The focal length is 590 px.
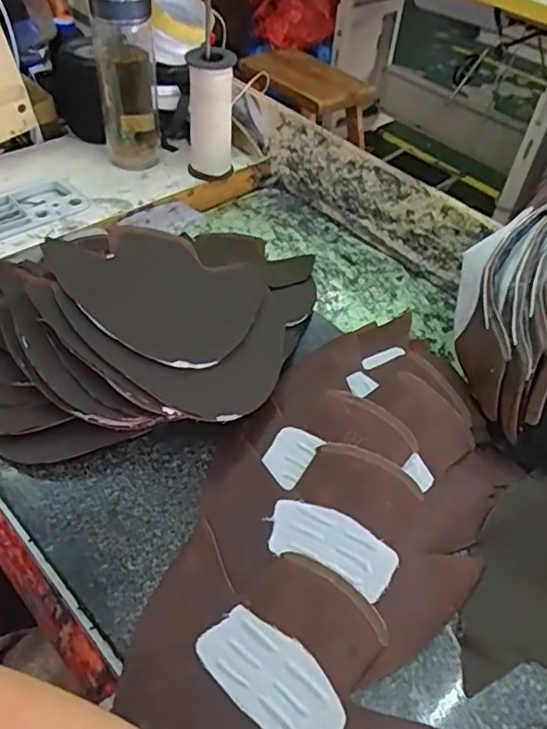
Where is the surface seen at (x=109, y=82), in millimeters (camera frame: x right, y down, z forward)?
(-198, -341, 722)

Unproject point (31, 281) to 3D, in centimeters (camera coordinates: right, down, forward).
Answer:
(-20.7, -7.1, 50.5)

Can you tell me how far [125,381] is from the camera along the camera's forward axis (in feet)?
1.49

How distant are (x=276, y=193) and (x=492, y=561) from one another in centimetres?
56.0

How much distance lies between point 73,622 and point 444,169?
193.5 cm

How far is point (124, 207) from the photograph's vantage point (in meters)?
0.71

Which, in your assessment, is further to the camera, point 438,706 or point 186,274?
point 186,274

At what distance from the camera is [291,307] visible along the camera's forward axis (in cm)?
59.0

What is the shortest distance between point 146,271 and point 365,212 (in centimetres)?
31.3

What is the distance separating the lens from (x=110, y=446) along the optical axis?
1.537 feet

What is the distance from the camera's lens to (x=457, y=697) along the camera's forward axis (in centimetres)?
37.3

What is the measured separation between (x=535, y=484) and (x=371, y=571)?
5.83 inches

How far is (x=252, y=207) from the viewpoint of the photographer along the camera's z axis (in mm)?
787

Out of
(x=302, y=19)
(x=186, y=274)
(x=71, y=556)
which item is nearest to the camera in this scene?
(x=71, y=556)

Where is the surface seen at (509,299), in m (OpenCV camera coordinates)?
(0.203, -0.056, 0.515)

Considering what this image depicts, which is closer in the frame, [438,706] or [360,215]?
[438,706]

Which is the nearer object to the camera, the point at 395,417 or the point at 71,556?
the point at 71,556

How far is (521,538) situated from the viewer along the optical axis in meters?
0.44

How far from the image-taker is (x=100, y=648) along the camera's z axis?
0.40 metres

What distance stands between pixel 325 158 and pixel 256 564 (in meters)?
0.52

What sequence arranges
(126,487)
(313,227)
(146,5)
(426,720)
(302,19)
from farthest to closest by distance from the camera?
(302,19) → (313,227) → (146,5) → (126,487) → (426,720)

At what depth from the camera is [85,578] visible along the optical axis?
15.89 inches

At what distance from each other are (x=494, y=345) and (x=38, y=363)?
1.253 feet
